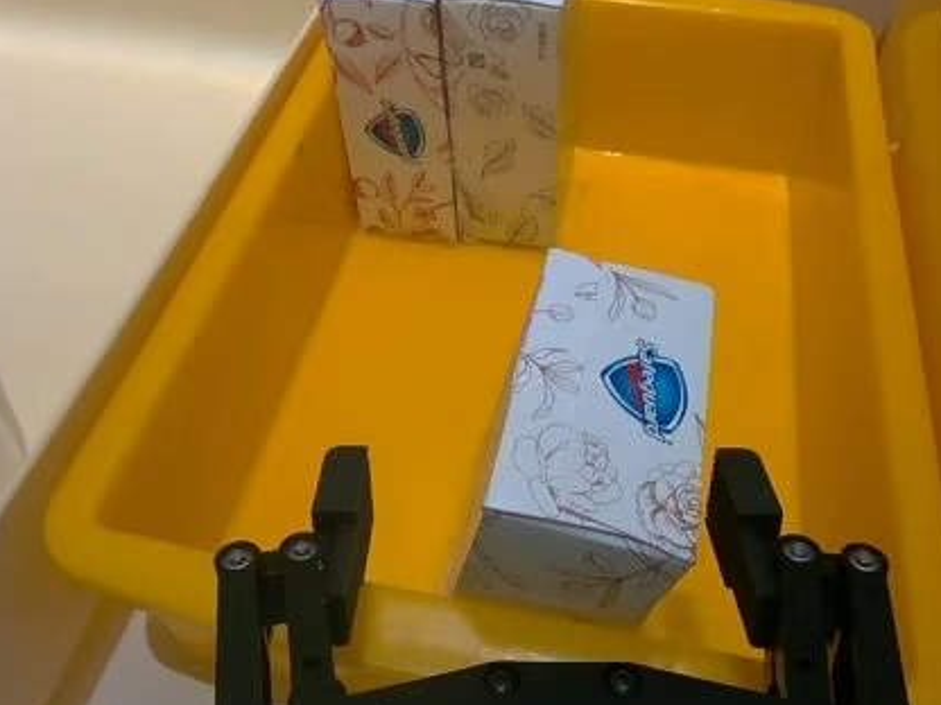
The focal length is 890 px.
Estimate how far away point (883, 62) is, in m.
0.29
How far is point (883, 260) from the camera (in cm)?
22.8
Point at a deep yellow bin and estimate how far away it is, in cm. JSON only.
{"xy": [727, 166], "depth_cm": 34.9}
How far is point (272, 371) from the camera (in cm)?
26.3
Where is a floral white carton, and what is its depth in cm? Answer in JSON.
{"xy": [586, 532], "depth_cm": 14.2}
